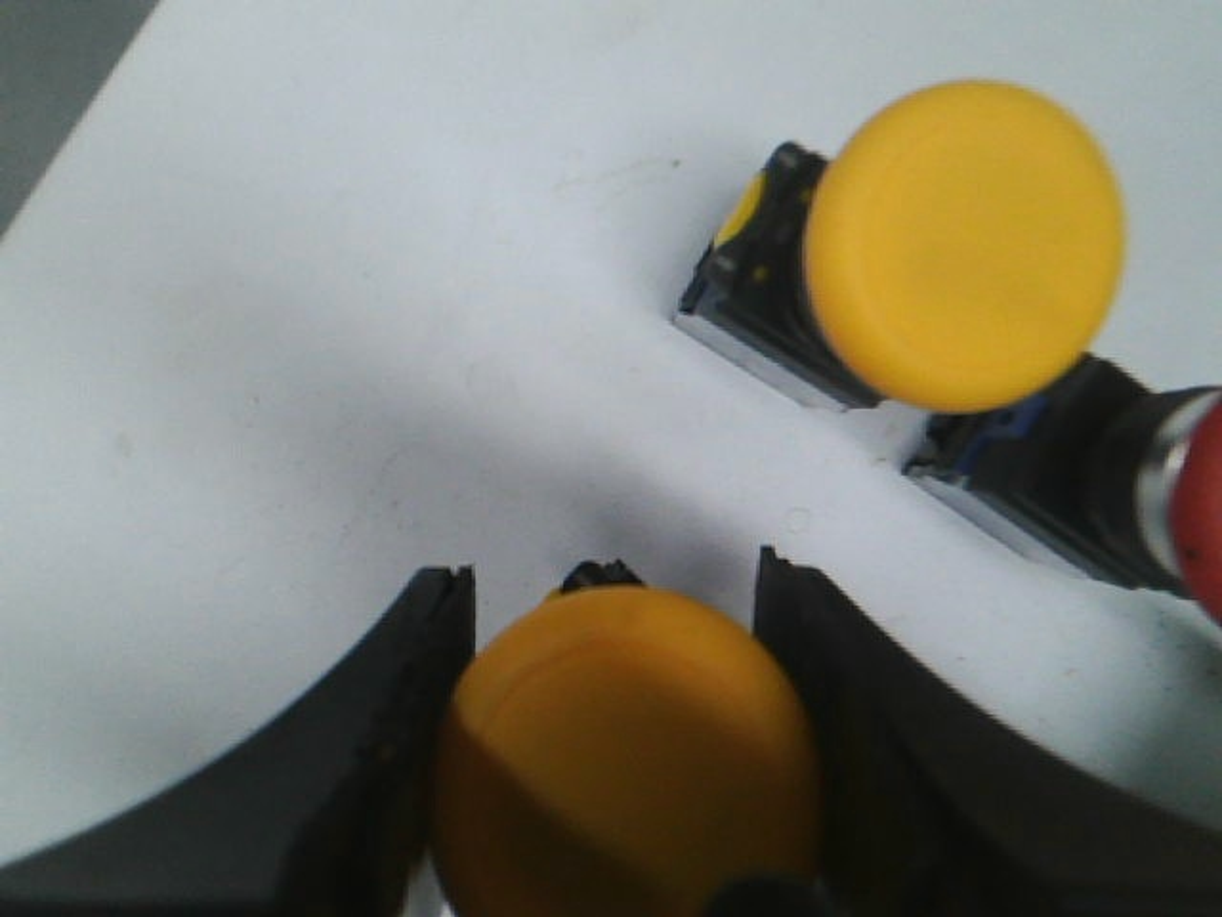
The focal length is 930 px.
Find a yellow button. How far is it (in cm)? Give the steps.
Location: (965, 243)
Edges: (918, 405), (1010, 86)
Span in the image = √((1010 − 918)² + (405 − 86)²) = 332 px
True span ≈ 3.8 cm
Distance = focal length × true span ÷ span in the image = 930 × 3.8 ÷ 332 = 10.6 cm
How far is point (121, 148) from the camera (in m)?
0.166
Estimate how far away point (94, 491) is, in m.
0.168
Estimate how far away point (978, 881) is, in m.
0.067
